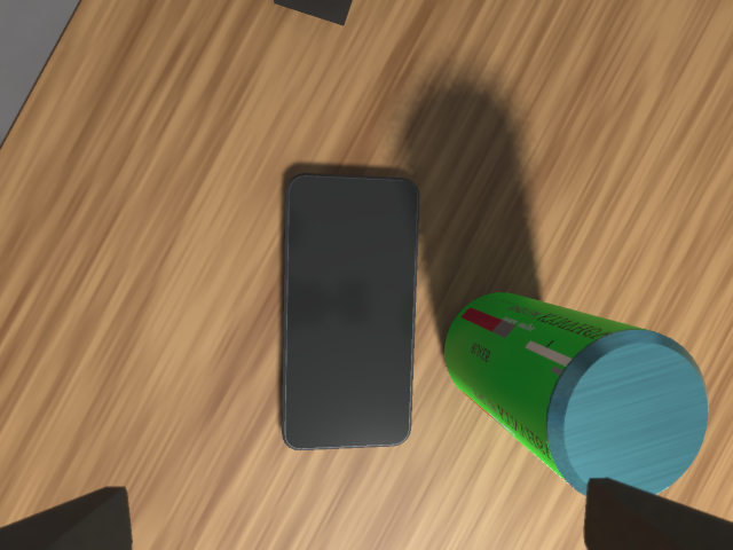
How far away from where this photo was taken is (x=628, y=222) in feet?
1.028

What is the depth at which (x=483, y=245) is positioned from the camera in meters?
0.299

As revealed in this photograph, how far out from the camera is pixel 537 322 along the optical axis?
22.4 centimetres

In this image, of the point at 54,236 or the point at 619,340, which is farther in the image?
the point at 54,236

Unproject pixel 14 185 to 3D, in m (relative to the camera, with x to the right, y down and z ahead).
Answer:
(-0.173, -0.044, 0.253)

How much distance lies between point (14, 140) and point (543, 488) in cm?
35.0

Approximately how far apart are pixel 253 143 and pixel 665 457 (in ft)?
0.761

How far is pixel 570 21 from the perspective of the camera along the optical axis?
296mm

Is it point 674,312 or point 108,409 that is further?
point 674,312

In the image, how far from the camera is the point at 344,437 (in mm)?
285

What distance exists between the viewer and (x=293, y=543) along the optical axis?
29.4 centimetres

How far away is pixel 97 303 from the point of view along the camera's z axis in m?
0.265

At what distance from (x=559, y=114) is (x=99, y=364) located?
0.948 feet

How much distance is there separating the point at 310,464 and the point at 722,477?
27.2 cm

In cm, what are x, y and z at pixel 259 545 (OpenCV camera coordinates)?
(-6.0, 15.2, 29.0)

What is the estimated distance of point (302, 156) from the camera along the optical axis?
0.276 metres

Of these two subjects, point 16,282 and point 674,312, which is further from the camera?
point 674,312
